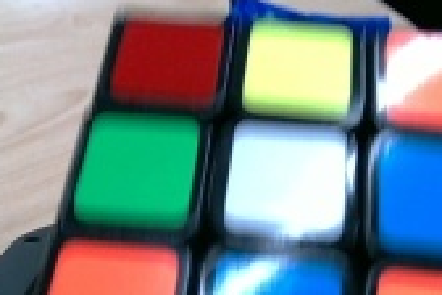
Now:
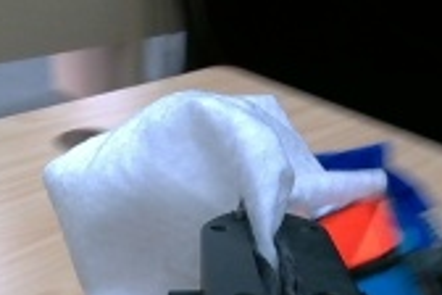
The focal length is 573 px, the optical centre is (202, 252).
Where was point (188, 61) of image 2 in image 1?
out of view
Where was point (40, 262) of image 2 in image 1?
out of view
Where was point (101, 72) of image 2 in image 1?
out of view
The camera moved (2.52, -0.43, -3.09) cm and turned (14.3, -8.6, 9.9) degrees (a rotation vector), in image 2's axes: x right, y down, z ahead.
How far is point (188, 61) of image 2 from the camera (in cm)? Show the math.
Match in image 1: out of view, so can't triangulate
Depth ≈ 151.8 cm
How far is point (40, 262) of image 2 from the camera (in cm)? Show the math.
Match in image 1: out of view, so can't triangulate
Depth ≈ 34.9 cm
